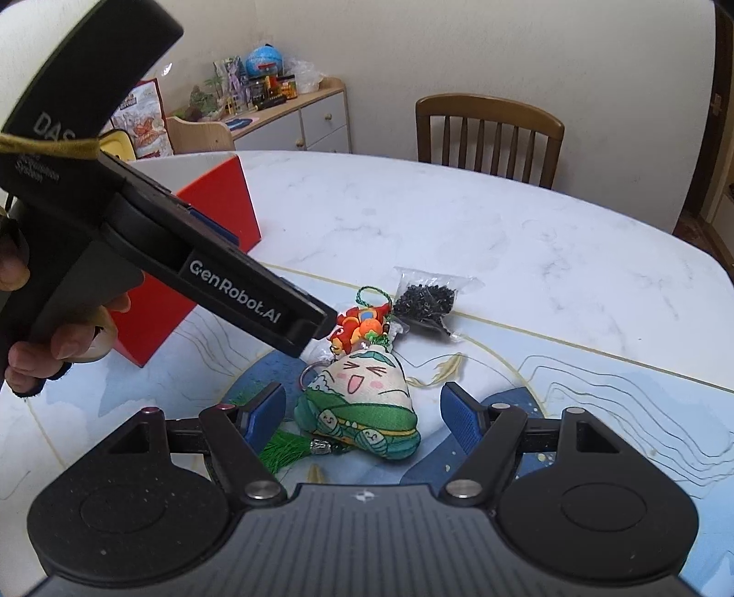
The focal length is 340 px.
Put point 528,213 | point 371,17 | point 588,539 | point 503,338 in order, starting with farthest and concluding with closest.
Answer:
1. point 371,17
2. point 528,213
3. point 503,338
4. point 588,539

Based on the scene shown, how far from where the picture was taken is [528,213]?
39.0 centimetres

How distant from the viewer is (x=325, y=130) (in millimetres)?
1017

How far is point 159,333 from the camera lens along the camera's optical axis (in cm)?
27.6

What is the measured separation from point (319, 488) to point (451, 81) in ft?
3.83

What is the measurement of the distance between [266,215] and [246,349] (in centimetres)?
22.2

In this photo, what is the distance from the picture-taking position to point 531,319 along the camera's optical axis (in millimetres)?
271

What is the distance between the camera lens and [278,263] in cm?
35.1

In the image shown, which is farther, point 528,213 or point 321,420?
point 528,213

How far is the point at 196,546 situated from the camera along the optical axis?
3.9 centimetres

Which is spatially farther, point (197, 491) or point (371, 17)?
point (371, 17)

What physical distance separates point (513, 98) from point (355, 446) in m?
1.09

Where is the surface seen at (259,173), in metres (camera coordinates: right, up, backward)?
(-0.178, 0.227, -0.539)

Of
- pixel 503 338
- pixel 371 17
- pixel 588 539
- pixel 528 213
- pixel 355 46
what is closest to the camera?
pixel 588 539

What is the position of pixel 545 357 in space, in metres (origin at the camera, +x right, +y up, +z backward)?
(0.144, -0.040, -0.243)

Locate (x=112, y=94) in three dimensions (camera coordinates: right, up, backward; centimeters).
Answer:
(-7.3, 6.1, -6.5)

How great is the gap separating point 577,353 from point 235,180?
358 mm

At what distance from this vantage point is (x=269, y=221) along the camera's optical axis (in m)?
0.41

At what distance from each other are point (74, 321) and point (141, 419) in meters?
0.08

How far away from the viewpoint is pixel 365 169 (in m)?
0.51

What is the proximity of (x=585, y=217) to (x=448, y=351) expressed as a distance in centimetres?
30.8

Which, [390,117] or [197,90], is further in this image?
[390,117]

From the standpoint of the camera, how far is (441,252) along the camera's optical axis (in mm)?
343
